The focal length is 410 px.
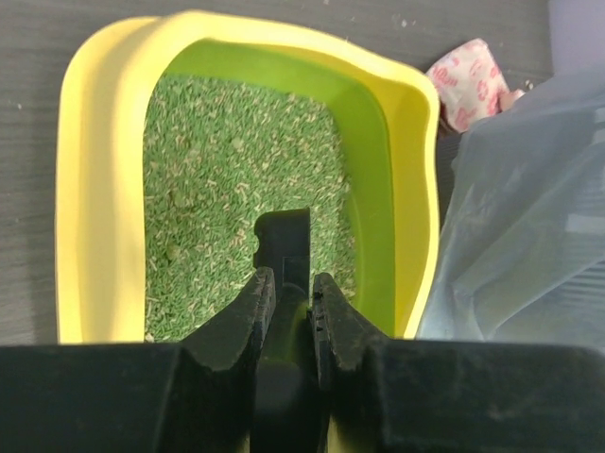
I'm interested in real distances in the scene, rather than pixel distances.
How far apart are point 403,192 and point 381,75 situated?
0.111m

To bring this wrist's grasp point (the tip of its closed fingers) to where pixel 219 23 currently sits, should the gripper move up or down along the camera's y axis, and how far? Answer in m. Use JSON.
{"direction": "up", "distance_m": 0.130}

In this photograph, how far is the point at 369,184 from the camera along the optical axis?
1.306 ft

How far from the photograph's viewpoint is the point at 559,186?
0.967 ft

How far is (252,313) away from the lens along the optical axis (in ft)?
0.322

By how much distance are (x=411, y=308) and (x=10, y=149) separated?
0.343m

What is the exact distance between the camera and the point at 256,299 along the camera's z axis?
0.109m

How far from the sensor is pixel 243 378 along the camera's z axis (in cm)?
6.7

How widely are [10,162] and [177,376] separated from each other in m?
0.322

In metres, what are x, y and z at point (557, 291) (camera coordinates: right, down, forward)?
(0.185, 0.047, 0.296)

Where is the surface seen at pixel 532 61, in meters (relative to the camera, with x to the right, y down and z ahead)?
(0.397, -0.284, 0.704)

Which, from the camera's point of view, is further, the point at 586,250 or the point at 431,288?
the point at 431,288

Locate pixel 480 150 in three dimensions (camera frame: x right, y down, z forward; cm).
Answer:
(15.6, -6.7, 35.8)

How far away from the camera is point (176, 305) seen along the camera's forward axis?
0.334 meters

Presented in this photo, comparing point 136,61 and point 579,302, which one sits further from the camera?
point 579,302

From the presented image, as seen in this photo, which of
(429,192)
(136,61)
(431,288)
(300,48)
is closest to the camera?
(136,61)

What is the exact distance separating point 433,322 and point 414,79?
222mm

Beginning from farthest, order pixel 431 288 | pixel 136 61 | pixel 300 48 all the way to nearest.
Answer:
1. pixel 431 288
2. pixel 300 48
3. pixel 136 61

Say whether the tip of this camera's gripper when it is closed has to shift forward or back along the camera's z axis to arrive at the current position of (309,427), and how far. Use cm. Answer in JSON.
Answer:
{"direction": "back", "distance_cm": 7.5}

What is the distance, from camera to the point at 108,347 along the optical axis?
35 mm

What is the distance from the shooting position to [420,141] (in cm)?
33.0

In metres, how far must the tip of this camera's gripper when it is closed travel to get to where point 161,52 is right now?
0.139

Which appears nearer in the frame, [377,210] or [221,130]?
[221,130]

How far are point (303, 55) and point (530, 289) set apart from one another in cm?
24.1

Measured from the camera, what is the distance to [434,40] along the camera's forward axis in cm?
55.6

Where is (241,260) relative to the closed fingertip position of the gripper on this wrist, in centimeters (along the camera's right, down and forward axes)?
(-5.0, 1.2, 21.4)
